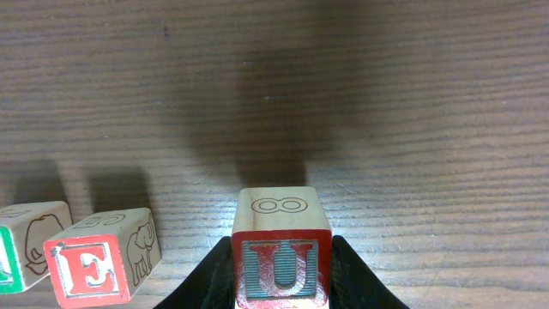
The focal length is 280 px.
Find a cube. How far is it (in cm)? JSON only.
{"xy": [33, 221], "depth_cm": 11.6}
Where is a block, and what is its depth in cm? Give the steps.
Pixel: (280, 227)
Endpoints: (232, 248), (330, 247)
Apparent size = sqrt((330 - 232)^2 + (248 - 247)^2) = 98 px
Physical size: about 2.8 cm
Distance from the camera = focal length * physical size / apparent size = 280 * 2.8 / 98 = 8.0 cm
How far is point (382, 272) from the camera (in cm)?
13.9
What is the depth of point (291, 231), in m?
0.079
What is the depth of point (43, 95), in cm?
12.8
